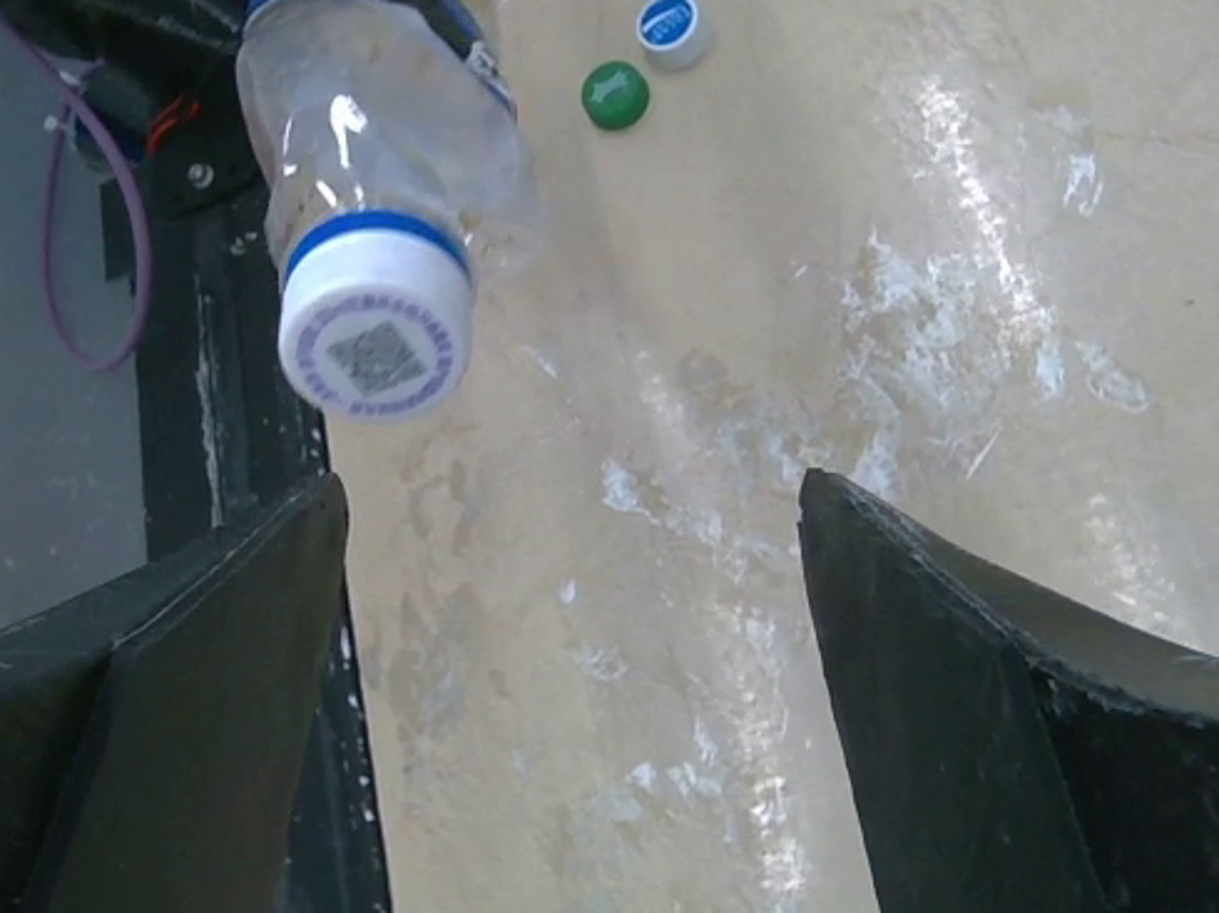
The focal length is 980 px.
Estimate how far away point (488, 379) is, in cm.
44.2
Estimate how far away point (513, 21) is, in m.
0.48
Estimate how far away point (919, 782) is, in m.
0.10
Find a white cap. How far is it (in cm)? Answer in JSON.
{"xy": [376, 299], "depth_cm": 14.1}
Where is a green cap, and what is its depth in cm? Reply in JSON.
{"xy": [615, 95], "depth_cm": 43.3}
